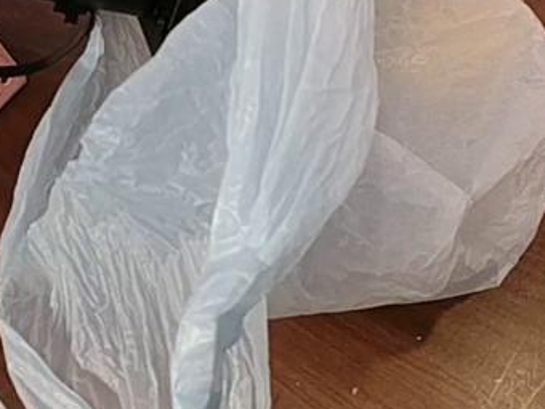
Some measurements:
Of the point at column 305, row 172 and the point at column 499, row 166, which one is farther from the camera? The point at column 499, row 166.
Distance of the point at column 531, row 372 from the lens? 24.3 centimeters.
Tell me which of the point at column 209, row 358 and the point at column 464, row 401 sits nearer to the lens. The point at column 209, row 358.
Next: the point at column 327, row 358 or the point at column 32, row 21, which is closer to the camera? The point at column 327, row 358.
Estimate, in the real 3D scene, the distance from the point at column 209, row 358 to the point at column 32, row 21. 54.5 centimeters.
